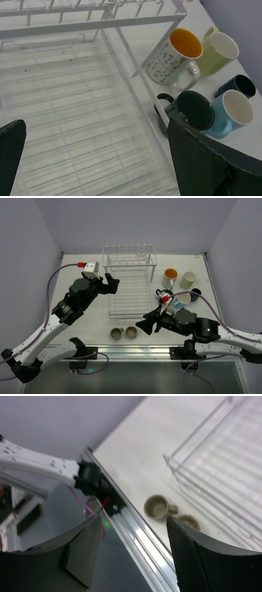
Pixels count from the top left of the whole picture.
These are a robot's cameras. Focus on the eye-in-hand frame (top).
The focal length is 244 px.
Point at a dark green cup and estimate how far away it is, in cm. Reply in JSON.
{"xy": [191, 112], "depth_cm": 52.6}
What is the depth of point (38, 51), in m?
0.549
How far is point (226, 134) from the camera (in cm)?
50.5
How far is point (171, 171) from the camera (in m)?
0.509
